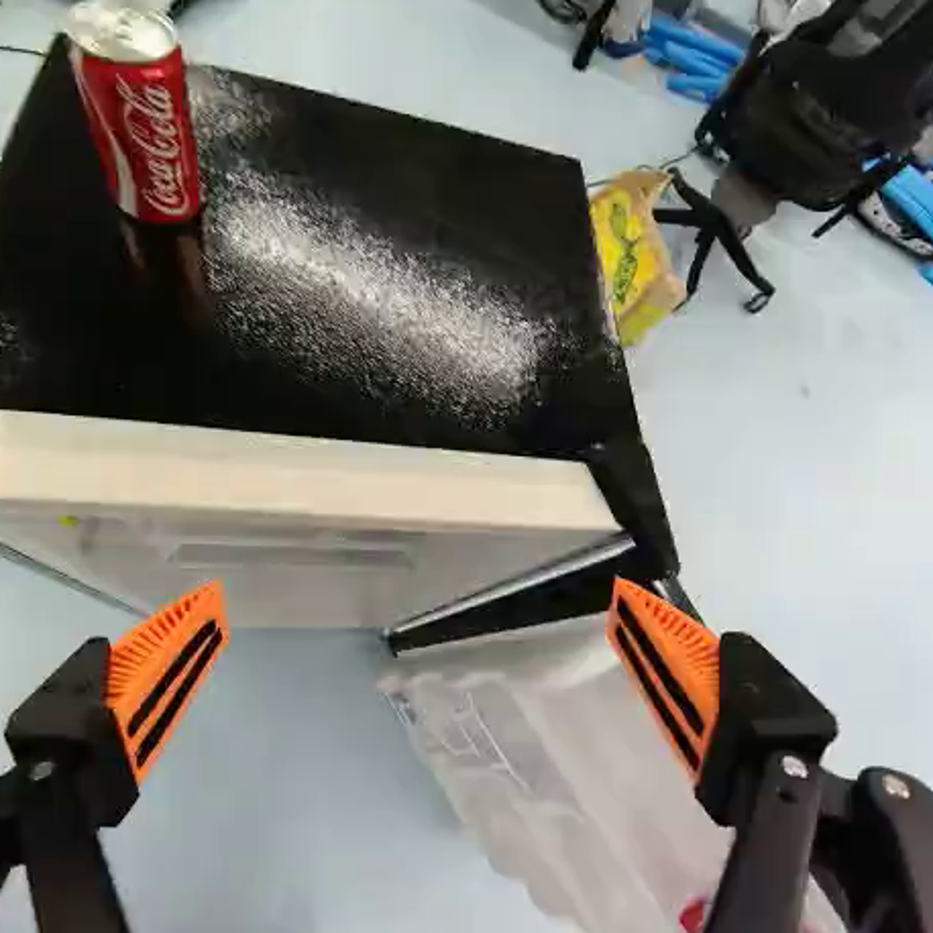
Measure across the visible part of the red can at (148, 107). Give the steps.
Real size ≈ 5.7 cm
Opposite edges: (91, 122), (185, 98)
Size in the image = √((185 − 91)² + (122 − 98)²) = 97 px
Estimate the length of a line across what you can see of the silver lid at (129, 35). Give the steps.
Real size ≈ 5.4 cm
Opposite edges: (70, 13), (170, 50)
Size in the image = √((170 − 70)² + (50 − 13)²) = 107 px
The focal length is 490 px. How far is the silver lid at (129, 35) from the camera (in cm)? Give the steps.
Distance from the camera = focal length × real size ÷ size in the image = 490 × 5.4 ÷ 107 = 24.7 cm
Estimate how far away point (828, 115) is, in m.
1.295
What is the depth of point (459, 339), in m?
0.368
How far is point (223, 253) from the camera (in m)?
0.341
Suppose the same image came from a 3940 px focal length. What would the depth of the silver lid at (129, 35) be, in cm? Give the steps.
Distance from the camera = focal length × real size ÷ size in the image = 3940 × 5.4 ÷ 107 = 198.8 cm
